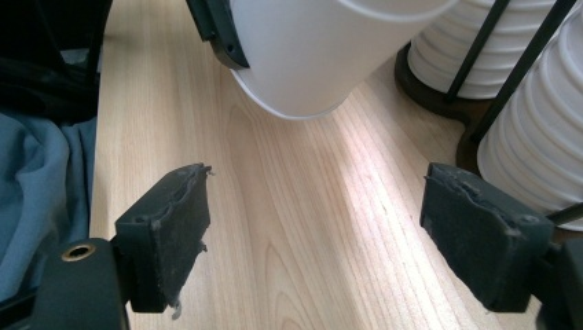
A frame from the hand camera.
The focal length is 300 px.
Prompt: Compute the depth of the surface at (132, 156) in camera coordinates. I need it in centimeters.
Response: 24.8

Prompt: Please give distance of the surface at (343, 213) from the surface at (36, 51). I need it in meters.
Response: 0.330

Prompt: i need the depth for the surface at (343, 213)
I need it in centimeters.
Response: 20.2

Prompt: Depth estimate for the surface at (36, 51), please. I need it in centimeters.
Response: 29.0

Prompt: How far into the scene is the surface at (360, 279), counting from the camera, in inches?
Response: 7.1

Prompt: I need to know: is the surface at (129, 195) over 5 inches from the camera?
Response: Yes.

